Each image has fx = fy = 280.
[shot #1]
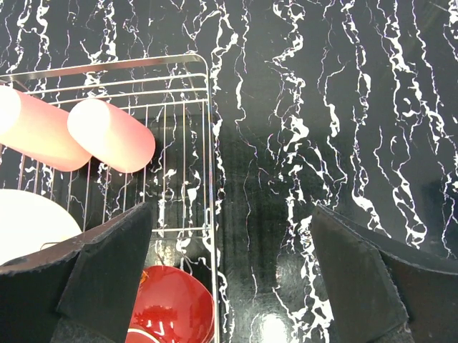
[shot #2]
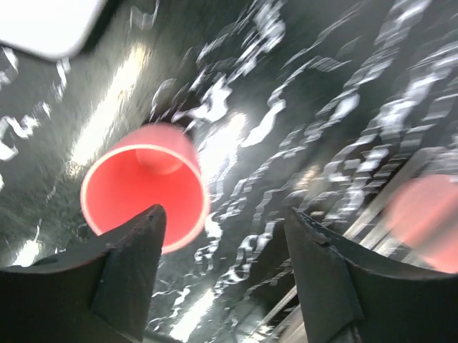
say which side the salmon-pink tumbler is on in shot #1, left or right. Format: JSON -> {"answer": "left"}
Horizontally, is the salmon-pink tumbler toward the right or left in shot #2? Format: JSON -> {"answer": "left"}
